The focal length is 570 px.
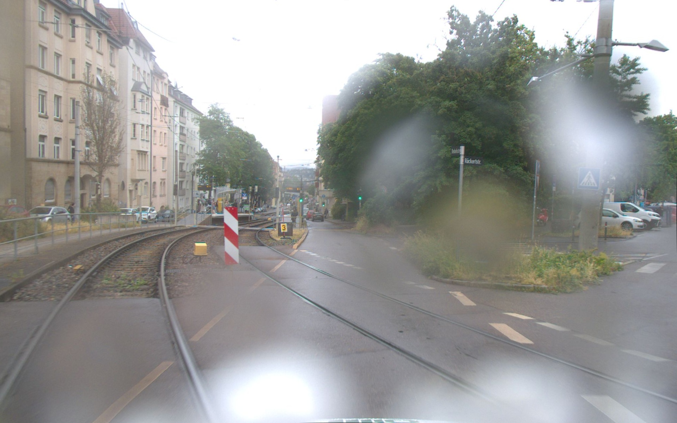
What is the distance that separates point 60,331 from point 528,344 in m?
5.19

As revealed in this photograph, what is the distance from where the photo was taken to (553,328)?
7.43 meters

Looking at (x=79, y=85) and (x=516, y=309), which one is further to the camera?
(x=79, y=85)

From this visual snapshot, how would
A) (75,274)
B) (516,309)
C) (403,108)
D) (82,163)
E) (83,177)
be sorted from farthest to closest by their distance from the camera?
1. (83,177)
2. (82,163)
3. (403,108)
4. (75,274)
5. (516,309)

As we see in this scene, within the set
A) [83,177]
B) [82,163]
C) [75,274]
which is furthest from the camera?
[83,177]

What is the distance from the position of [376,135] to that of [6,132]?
28.2 meters

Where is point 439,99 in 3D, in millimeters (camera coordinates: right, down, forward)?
(4954, -5410, 29707)

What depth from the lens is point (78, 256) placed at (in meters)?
15.0

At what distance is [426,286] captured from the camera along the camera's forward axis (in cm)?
1091

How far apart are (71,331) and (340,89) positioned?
5053cm

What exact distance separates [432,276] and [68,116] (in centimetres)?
4549

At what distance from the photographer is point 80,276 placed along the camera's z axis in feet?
38.4

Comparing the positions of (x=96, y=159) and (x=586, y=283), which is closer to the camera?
(x=586, y=283)

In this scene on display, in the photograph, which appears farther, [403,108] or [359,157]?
[359,157]

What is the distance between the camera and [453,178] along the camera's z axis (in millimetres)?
29562

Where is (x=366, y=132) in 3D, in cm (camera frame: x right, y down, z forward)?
(197, -641, 5036)

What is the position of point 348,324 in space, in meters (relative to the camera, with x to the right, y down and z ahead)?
(0.06, 1.40, 7.22)

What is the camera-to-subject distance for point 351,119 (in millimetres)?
51885

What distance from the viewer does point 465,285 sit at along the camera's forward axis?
11160mm

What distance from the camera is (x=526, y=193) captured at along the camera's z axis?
37.4m

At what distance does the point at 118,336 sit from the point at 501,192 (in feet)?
97.9

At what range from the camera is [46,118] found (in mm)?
45160

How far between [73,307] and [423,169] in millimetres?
24179
